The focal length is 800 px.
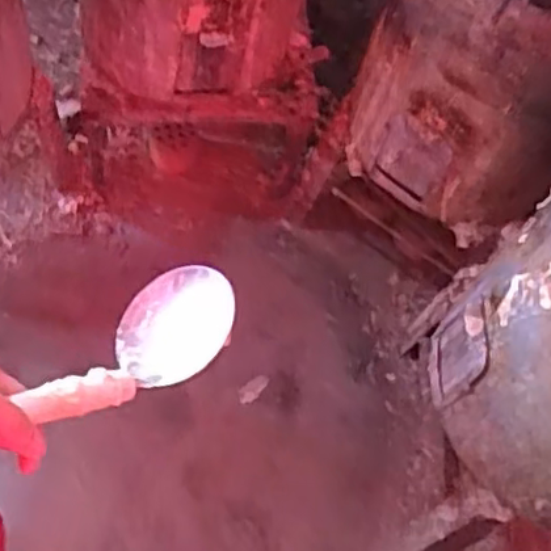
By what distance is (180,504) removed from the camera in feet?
4.576

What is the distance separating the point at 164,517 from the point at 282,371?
13.83 inches

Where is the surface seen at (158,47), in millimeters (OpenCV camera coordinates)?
(-184, -358, 1210)

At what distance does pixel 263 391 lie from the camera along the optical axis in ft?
5.025

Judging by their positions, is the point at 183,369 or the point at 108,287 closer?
the point at 183,369

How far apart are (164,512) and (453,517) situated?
0.470 meters

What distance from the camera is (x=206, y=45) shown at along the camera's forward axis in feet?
3.943

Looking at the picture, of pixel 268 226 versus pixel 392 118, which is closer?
pixel 392 118

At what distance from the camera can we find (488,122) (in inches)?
43.84

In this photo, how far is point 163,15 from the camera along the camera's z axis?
1133 mm

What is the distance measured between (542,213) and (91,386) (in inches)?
25.09

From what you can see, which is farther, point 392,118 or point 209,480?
point 209,480

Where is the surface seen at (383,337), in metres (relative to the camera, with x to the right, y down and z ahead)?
(0.201, 0.115, 1.600)

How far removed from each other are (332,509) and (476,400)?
18.15 inches

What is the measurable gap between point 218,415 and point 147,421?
5.17 inches

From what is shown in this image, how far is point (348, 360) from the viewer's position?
161.9cm

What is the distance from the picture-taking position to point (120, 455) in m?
1.440

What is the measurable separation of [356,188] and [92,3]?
2.115 ft

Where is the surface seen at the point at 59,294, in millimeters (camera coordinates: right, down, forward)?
(-405, 36, 1466)

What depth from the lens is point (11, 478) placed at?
1383mm

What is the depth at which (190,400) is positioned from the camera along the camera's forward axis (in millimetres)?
1512

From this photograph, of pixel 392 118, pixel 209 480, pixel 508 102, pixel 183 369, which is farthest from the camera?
pixel 209 480

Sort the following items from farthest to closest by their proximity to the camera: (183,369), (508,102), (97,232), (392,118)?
(97,232), (392,118), (508,102), (183,369)
